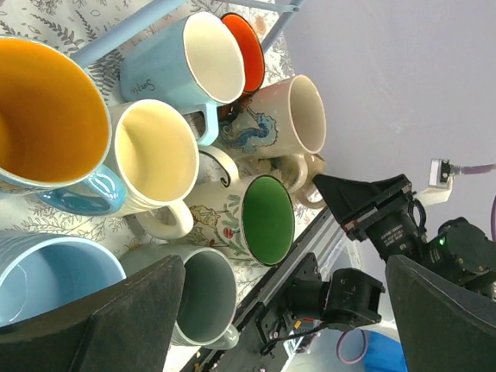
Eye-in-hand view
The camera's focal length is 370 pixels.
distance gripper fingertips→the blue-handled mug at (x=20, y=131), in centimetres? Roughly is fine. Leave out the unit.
26
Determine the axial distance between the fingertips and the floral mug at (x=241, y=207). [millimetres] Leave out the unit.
158
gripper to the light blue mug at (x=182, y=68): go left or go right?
left
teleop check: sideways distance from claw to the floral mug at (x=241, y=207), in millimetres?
left 49
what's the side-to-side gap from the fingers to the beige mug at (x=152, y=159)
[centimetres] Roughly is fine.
left 14
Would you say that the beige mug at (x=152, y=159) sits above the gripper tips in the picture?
yes
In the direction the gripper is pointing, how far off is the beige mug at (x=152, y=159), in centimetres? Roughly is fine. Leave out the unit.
19
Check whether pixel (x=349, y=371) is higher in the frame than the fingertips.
no
